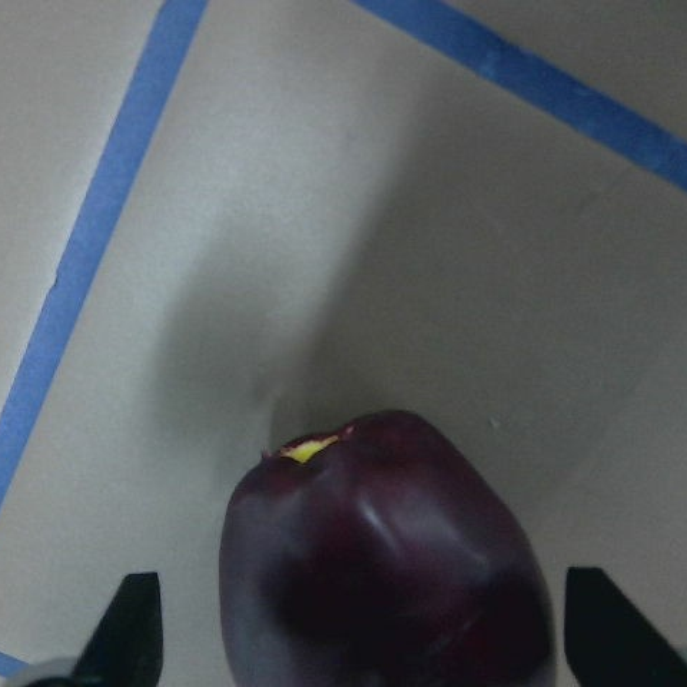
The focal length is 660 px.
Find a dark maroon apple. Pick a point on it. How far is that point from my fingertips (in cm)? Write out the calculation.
Where the fingertips would meet: pixel (358, 583), depth ≈ 16.0 cm
Dark maroon apple: pixel (378, 568), depth ≈ 15.5 cm
Forward = object depth − fingertip depth = 15.5 − 16.0 = -0.5 cm
Right of the fingertips ≈ 0.4 cm
Down from the fingertips ≈ -0.5 cm
Total distance = √(forward² + right² + down²) = √((-0.5)² + 0.4² + (-0.5)²) = 0.8 cm
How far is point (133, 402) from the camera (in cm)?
19.0
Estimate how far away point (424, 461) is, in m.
0.165
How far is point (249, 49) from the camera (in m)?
0.158
